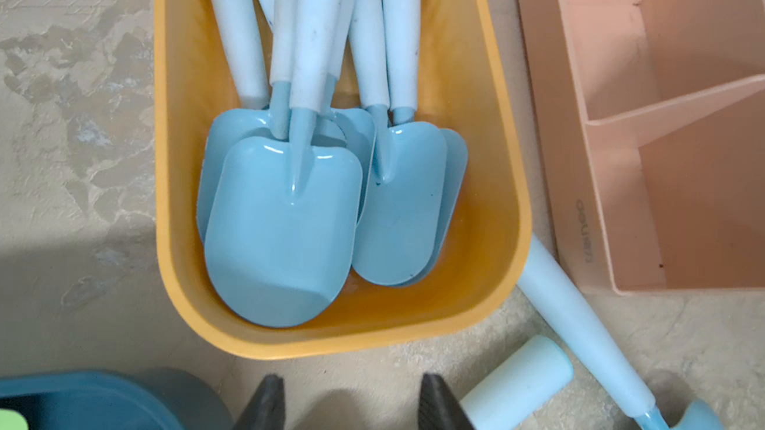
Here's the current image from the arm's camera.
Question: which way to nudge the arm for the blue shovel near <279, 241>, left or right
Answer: The blue shovel near <279, 241>? left.

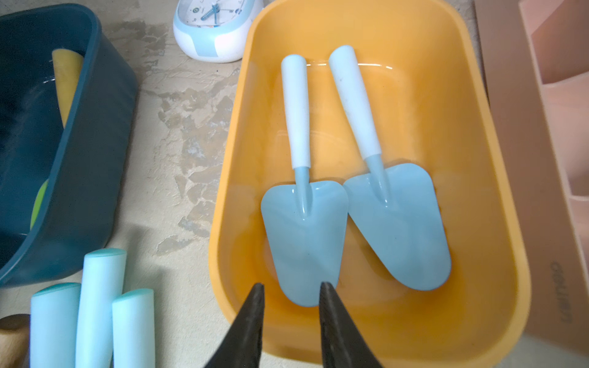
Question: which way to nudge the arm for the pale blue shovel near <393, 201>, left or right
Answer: The pale blue shovel near <393, 201>? right.

